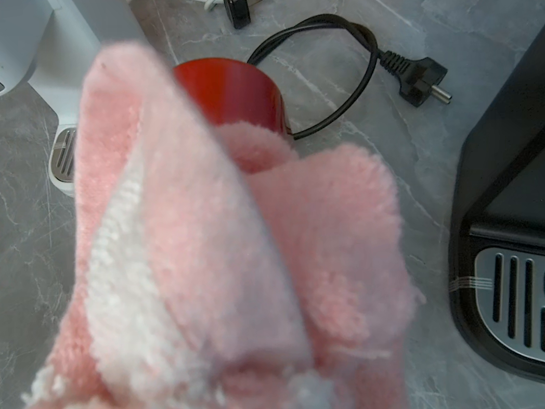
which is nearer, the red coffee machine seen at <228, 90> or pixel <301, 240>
pixel <301, 240>

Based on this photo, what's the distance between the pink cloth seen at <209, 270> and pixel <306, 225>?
0.022 m

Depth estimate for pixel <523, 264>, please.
0.288 m

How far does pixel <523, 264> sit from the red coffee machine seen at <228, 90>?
0.250 m

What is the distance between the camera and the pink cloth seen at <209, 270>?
0.049 m

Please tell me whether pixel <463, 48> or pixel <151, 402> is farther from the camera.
pixel <463, 48>

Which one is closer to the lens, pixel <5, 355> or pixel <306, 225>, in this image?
pixel <306, 225>

